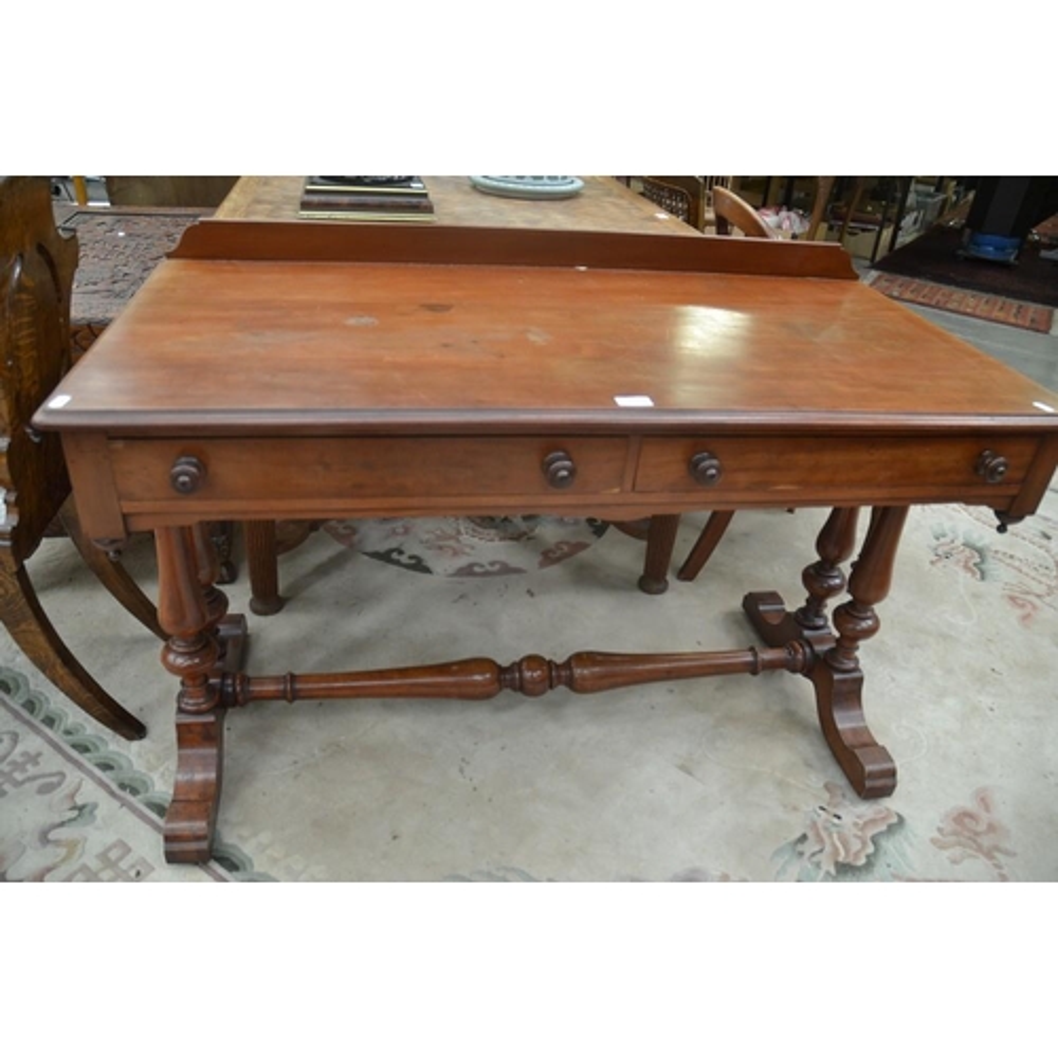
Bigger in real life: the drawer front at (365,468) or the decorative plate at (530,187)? The drawer front.
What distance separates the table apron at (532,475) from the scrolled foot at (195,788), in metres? Roughly 0.77m.
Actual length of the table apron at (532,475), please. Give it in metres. It comes to about 1.19m.
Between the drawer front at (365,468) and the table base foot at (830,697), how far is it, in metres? About 0.98m, straight-line.
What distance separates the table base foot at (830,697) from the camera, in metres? 1.97m, roughly.
